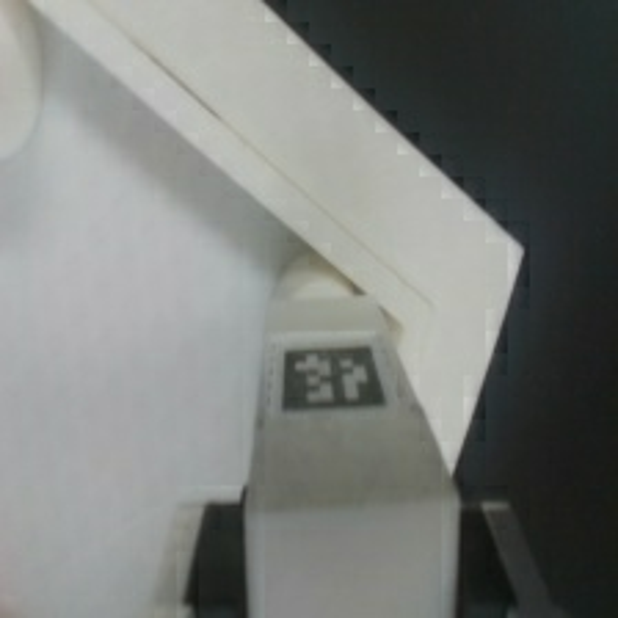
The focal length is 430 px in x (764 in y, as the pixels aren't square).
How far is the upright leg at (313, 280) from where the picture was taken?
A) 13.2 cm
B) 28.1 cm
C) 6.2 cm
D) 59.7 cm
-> A
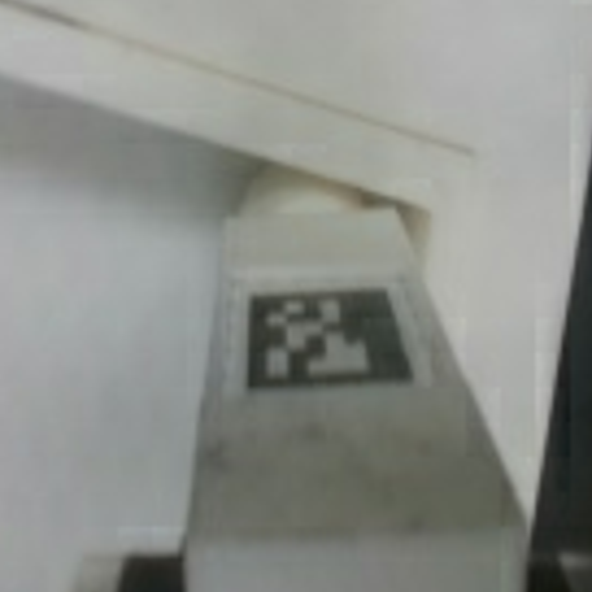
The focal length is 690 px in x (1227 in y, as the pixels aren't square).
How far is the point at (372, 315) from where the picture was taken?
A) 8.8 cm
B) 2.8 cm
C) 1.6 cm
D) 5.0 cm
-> A
